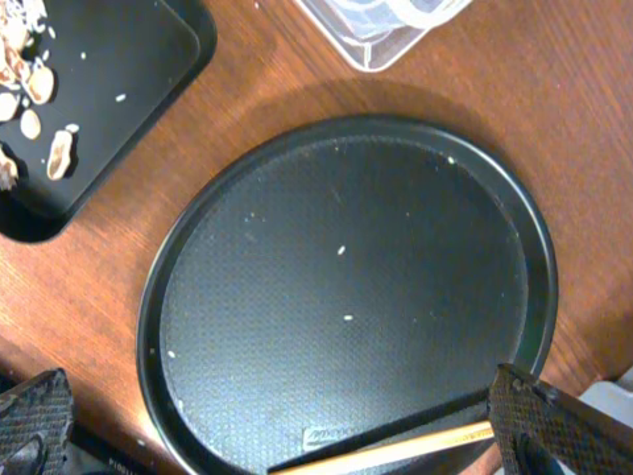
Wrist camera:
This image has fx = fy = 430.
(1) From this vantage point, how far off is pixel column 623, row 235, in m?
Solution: The camera sees pixel column 623, row 235 at a depth of 0.431 metres.
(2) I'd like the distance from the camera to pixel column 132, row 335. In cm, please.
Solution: In camera coordinates, pixel column 132, row 335 has a depth of 32.8 centimetres.
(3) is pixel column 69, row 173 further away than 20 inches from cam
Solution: No
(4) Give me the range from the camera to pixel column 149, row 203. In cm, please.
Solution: Measured from the camera, pixel column 149, row 203 is 30.9 centimetres away.
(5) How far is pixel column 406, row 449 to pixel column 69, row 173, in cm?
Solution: The actual distance between pixel column 406, row 449 and pixel column 69, row 173 is close to 37.7 centimetres.
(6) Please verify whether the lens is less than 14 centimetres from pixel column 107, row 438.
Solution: No
